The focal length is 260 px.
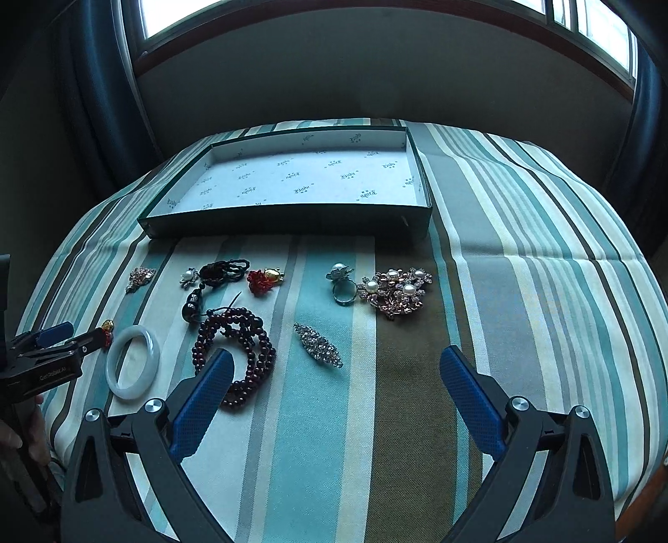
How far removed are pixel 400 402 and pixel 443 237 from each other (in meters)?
0.149

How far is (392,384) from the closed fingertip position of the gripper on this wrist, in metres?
0.046

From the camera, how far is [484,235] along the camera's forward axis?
21.7 centimetres

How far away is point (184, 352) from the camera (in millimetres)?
169

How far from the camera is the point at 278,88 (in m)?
0.624

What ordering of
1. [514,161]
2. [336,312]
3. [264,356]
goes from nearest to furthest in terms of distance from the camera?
[264,356]
[336,312]
[514,161]

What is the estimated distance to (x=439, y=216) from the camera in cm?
23.8

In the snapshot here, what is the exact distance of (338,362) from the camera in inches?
5.91

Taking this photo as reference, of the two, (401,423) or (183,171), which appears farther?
(183,171)

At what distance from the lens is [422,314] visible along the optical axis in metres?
0.173

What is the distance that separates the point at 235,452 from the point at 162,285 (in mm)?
176

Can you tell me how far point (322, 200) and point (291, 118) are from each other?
2.099ft

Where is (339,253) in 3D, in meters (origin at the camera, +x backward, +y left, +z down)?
(-0.217, -0.002, -0.022)

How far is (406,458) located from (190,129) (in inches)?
42.82

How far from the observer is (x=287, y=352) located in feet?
0.542

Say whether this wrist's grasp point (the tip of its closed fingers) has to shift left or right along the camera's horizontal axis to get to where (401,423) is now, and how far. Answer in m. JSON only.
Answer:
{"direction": "right", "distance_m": 0.036}

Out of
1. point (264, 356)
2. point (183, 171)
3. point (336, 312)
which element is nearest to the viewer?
point (264, 356)

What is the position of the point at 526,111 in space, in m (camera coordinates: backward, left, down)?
(-0.532, -0.629, -0.558)

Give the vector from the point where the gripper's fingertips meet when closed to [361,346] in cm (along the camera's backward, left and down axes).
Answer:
(-3.4, -1.5, 0.8)

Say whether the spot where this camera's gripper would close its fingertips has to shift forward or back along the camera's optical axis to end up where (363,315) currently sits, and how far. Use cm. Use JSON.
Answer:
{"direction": "forward", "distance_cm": 4.9}

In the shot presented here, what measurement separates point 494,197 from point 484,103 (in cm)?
61.3

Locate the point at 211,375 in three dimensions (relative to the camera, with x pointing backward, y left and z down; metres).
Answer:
(-0.088, 0.051, 0.038)

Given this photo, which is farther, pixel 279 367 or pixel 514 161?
pixel 514 161

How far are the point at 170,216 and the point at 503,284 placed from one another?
0.331 metres

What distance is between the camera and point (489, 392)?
7.2 cm

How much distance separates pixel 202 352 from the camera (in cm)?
15.7
